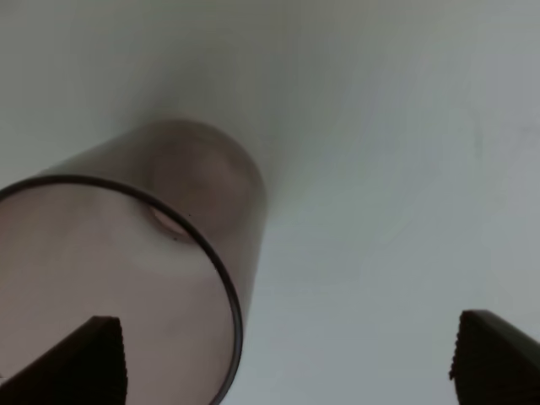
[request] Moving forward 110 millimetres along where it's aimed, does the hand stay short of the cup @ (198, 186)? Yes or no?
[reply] No.
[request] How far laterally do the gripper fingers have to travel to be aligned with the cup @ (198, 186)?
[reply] Probably 0.028 metres left.
